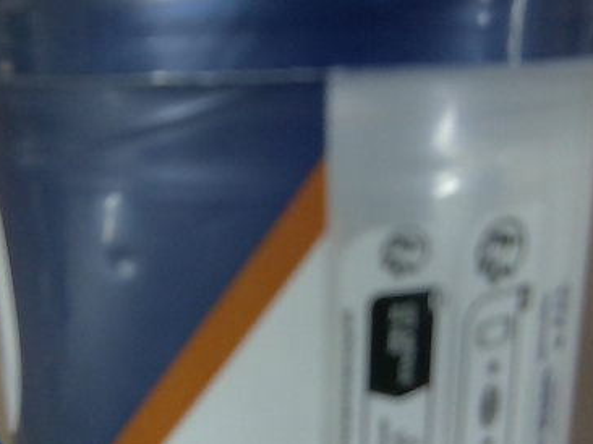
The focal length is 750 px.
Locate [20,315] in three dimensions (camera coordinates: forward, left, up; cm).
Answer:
(11.0, 4.2, -1.4)

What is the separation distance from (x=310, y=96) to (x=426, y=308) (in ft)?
0.11

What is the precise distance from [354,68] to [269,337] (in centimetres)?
3.5

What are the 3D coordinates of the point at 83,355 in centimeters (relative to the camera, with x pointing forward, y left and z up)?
(9.9, 2.9, -1.8)

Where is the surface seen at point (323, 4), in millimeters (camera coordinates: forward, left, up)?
(93, -3, 26)

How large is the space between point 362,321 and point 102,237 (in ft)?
0.12

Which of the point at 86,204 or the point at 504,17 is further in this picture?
the point at 504,17

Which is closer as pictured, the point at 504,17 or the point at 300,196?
the point at 300,196

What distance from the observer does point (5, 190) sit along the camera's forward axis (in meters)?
0.11

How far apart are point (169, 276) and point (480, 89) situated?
2.07 inches

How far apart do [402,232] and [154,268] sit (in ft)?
0.11

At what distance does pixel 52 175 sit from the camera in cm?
10.0

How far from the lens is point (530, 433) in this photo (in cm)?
13.6

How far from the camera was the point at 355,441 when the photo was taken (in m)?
0.10

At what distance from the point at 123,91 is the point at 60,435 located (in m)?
0.05

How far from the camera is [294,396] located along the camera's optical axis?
0.10m

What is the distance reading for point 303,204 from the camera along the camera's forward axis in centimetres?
9.5

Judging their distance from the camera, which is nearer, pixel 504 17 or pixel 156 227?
pixel 156 227

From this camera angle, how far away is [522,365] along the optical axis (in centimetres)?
13.1

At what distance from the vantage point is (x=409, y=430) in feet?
0.34

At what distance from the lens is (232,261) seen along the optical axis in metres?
0.09
